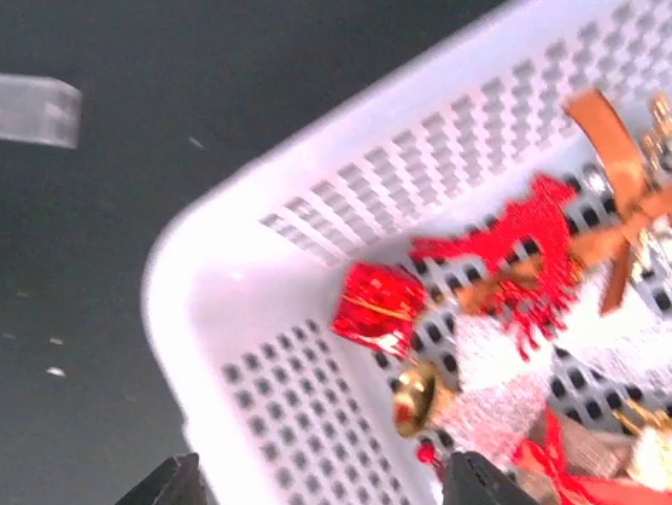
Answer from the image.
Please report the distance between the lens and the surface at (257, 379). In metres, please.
About 0.203 m
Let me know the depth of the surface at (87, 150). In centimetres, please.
About 30.1 cm
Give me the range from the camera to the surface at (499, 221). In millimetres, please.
About 254 mm
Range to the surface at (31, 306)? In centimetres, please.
About 30.9 cm
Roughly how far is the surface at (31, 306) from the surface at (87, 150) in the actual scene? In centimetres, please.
About 9.5 cm
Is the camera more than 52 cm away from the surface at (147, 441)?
No
